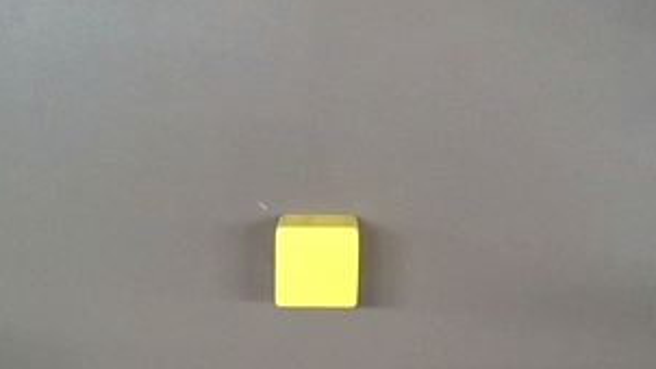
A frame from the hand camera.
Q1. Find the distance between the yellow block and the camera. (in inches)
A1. It's 19.8 inches away.

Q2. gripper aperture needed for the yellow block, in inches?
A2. I'd estimate 1.9 inches.

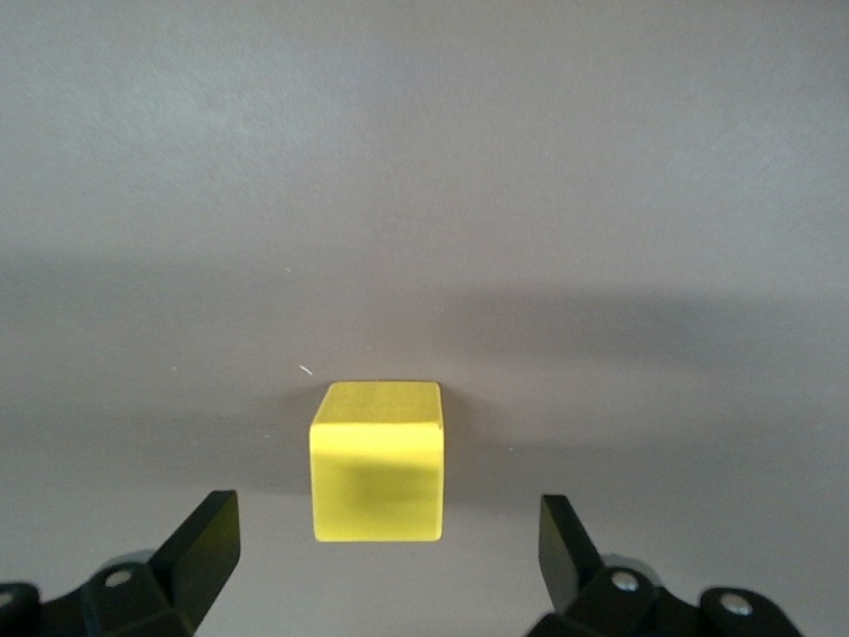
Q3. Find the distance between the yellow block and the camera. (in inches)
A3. It's 7.5 inches away.

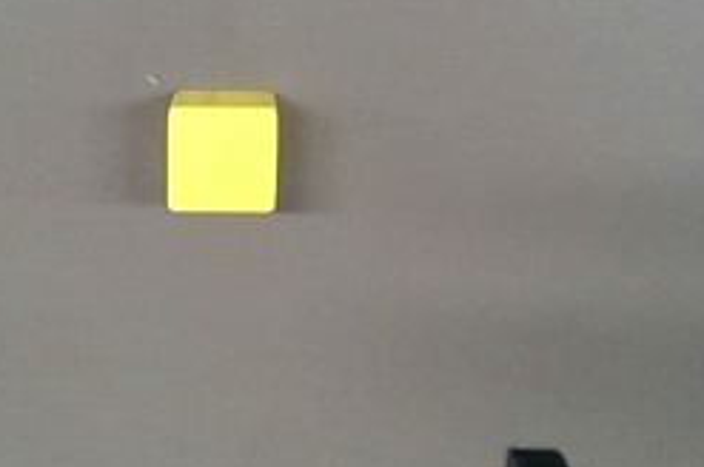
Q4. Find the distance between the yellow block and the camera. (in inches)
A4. It's 19.8 inches away.

